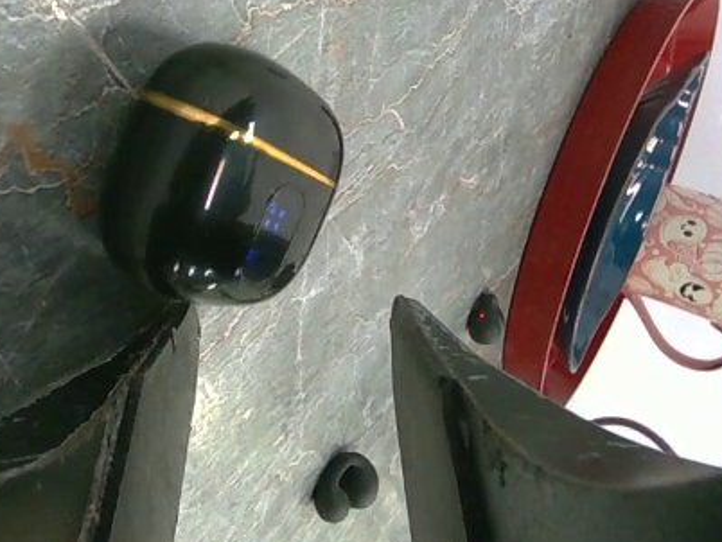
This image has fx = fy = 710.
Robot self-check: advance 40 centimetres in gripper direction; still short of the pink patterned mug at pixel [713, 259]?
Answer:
No
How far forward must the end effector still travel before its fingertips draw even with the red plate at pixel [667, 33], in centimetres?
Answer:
Approx. 21.9 centimetres.
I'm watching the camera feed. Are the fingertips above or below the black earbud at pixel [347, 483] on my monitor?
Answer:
The fingertips appear above the black earbud at pixel [347, 483] in the camera image.
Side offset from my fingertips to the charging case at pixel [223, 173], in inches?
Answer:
Best guess: 0.4 inches to the left.
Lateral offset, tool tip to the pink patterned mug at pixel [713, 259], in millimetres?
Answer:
286 millimetres to the right.
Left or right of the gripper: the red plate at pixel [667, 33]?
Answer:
Right for the red plate at pixel [667, 33].
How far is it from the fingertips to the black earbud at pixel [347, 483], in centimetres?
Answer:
Estimated at 13.0 centimetres.
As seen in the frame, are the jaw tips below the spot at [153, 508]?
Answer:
No.
